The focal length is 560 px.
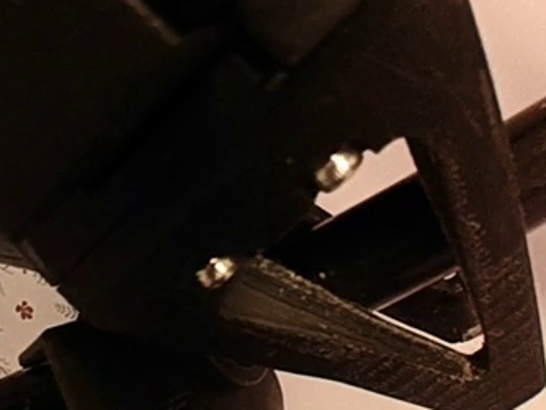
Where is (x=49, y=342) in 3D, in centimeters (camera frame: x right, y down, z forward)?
(-3.4, 2.2, 8.0)

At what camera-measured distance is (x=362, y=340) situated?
0.274 feet

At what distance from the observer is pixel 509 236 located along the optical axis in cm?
7.1

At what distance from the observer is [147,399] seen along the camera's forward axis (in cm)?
8.6

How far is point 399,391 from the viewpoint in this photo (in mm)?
87

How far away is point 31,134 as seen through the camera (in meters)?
0.043

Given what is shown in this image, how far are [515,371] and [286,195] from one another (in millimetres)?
54

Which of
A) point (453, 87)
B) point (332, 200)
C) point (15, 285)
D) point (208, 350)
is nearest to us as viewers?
point (453, 87)

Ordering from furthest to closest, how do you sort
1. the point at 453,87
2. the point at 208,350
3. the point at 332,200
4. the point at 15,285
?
the point at 332,200 → the point at 15,285 → the point at 208,350 → the point at 453,87

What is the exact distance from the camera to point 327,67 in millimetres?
54

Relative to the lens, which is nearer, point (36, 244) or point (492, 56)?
point (36, 244)

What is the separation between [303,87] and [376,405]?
1.476 ft

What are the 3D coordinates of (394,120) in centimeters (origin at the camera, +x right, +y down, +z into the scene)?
(1.3, -0.9, 5.8)

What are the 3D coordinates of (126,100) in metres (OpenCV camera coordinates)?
(-0.011, -0.008, 0.042)

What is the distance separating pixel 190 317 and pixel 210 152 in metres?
0.026

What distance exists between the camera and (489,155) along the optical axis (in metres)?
0.063

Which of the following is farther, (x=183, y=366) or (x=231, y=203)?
(x=183, y=366)

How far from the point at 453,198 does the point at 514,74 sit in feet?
1.342

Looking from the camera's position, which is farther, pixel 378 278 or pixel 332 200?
pixel 332 200

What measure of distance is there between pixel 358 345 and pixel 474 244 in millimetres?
24

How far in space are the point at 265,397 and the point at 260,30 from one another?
0.085m

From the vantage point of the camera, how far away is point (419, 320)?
10.6 centimetres

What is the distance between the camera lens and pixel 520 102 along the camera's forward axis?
41.9cm
